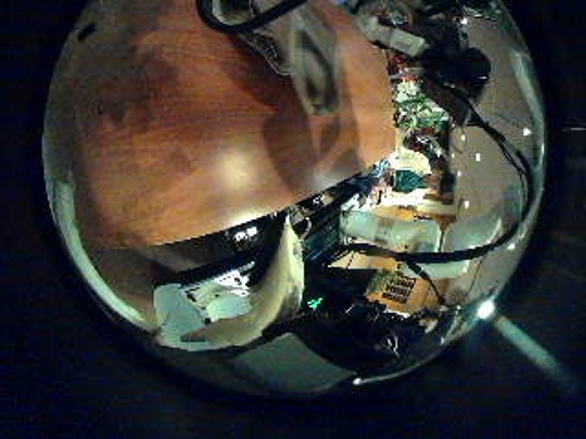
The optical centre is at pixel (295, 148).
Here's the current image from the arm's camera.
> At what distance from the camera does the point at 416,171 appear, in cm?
around 91.5 cm
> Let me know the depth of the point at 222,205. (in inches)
around 5.9 in
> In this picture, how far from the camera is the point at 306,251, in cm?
around 32.3 cm
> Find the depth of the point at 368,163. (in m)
around 0.443 m
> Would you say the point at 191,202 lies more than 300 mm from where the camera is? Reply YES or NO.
NO
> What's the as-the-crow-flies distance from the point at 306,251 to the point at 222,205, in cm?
around 29.9 cm
